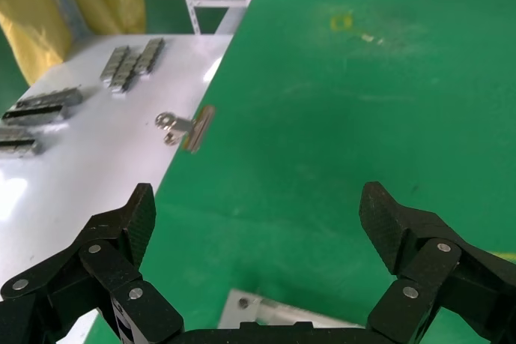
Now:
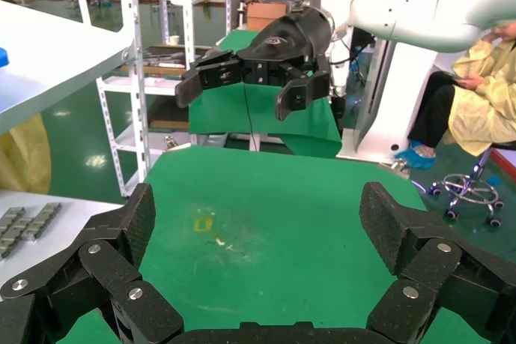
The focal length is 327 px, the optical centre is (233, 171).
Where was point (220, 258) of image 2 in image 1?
[373, 52]
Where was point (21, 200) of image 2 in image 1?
[122, 41]
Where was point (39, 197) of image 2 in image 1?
[139, 37]
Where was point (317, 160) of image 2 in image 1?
out of view
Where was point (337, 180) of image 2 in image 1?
out of view
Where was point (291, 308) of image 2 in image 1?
[481, 92]
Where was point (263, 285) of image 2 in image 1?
[436, 73]
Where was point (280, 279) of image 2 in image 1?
[457, 66]
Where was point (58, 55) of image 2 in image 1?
out of view
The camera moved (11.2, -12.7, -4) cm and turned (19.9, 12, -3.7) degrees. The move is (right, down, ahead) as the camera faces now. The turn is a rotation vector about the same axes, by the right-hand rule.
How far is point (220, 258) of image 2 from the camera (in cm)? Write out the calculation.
In image 1: (373, 52)
Lens distortion: small
With the camera's turn undone = (373, 52) rotated by (-19.9, -12, 3.7) degrees = (295, 180)
Disparity in y = 180 − 258 = -78 px
Pixels from centre = 180 − 171 = 9 px
Depth = (focal length × move down − pixels from centre × move ahead) / disparity = (327 × (-12.7) − 9 × (-4)) / (-78) = (-4152.9 − (-36)) / (-78) = -4116.9 / (-78) = 52.8 cm
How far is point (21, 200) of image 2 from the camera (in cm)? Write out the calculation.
In image 1: (122, 41)
Lens distortion: small
With the camera's turn undone = (122, 41) rotated by (-19.9, -12, 3.7) degrees = (56, 146)
Disparity in y = 146 − 200 = -54 px
Pixels from centre = 146 − 171 = -25 px
Depth = (focal length × move down − pixels from centre × move ahead) / disparity = (327 × (-12.7) − (-25) × (-4)) / (-54) = (-4152.9 − 100) / (-54) = -4252.9 / (-54) = 78.8 cm
